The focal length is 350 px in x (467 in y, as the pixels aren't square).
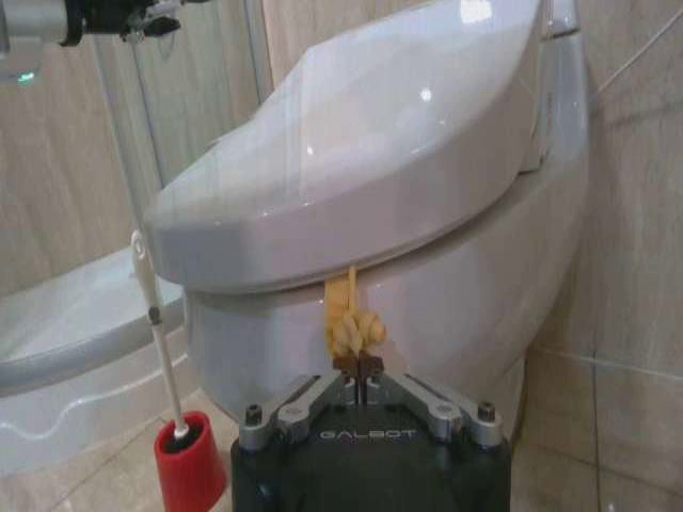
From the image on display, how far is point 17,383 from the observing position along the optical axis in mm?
683

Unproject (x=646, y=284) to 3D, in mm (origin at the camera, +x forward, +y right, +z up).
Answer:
(663, 587, -35)

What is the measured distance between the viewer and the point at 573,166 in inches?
17.76

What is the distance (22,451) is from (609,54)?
129.5 centimetres

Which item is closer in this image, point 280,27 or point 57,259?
point 280,27

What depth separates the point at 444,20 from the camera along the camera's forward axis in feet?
1.510

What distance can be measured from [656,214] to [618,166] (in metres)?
0.093

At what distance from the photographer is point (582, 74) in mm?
519

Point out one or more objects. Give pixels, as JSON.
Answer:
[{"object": "toilet lid", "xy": [352, 160]}, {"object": "toilet bowl", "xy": [448, 308]}, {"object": "toilet brush", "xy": [155, 320]}]

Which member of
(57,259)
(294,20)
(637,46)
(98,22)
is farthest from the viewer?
(57,259)

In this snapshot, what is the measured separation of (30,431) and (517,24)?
101.6 cm

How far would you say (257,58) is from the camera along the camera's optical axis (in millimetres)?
1036

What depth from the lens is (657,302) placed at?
0.653 m

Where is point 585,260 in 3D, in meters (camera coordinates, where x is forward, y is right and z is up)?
(0.713, 0.503, 0.000)

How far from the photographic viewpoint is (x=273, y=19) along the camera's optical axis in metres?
1.000

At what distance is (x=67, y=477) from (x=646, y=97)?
1243 mm

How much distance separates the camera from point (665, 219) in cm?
63.0

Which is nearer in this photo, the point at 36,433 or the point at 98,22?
the point at 98,22
